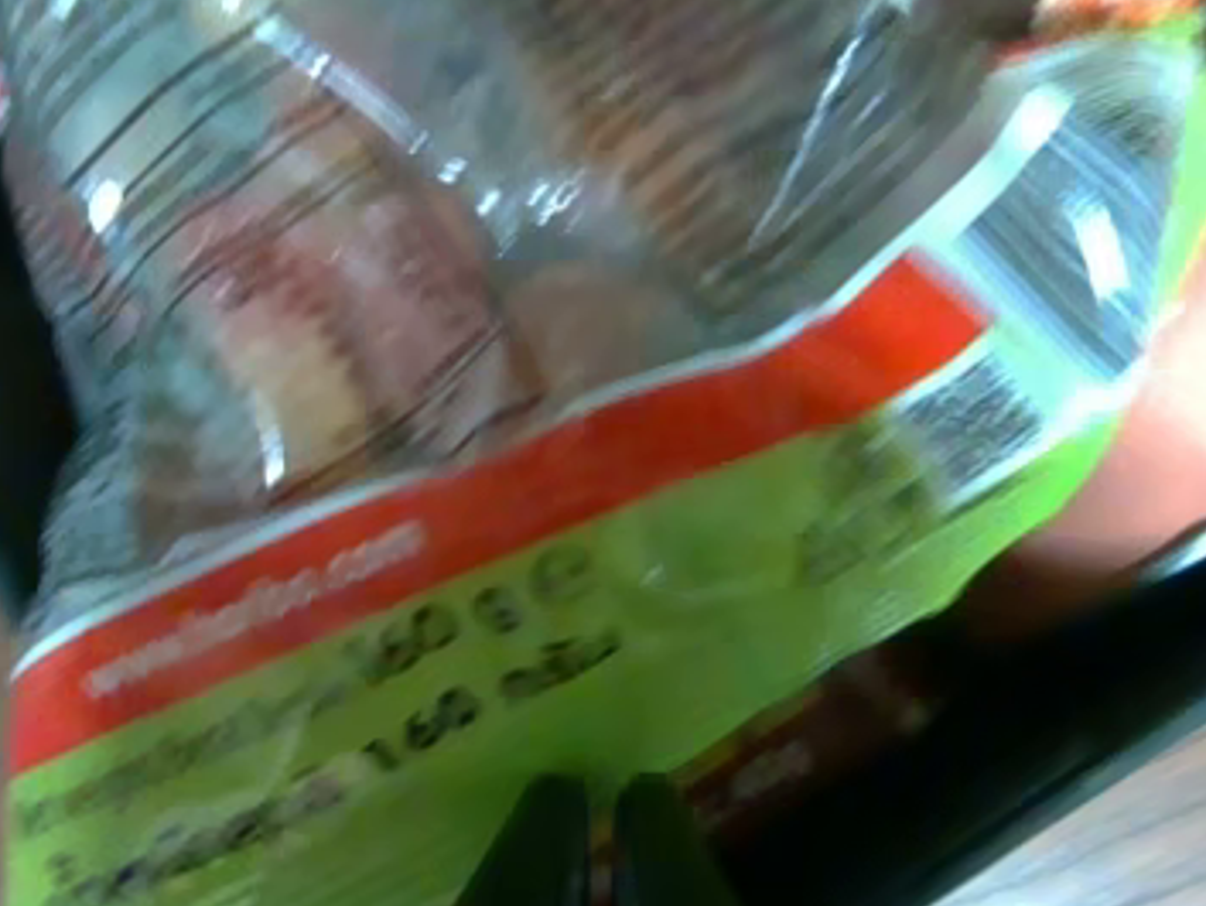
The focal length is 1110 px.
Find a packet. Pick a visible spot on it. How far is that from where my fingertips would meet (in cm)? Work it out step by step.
Where the fingertips would meet: pixel (583, 833), depth ≈ 9.5 cm
Packet: pixel (596, 278), depth ≈ 8.7 cm
Forward = object depth - fingertip depth = 8.7 - 9.5 = -0.8 cm
Right of the fingertips ≈ 0.1 cm
Down from the fingertips ≈ -4.6 cm
Total distance = sqrt(forward^2 + right^2 + down^2) = sqrt((-0.8)^2 + 0.1^2 + (-4.6)^2) = 4.7 cm
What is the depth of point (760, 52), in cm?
8.9
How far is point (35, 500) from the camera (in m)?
0.11
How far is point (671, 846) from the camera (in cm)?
7.8
